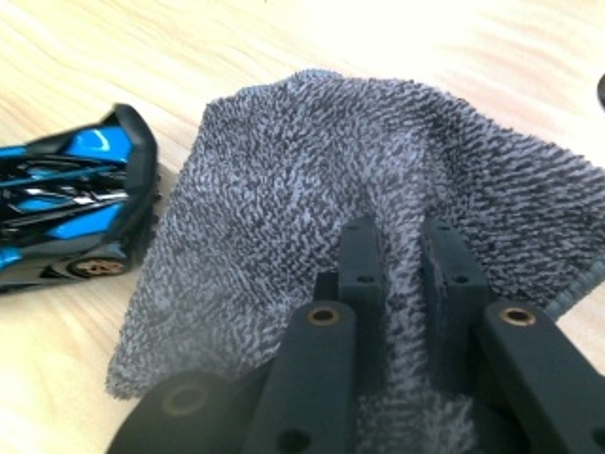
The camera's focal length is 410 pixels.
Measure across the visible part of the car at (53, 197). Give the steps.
Physical size ≈ 6.3 cm
Opposite edges: (44, 139), (67, 279)
Apparent size = √((67 − 44)² + (279 − 139)²) = 142 px
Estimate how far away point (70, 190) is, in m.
0.168
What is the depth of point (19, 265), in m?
0.161
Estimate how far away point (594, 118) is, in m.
0.212
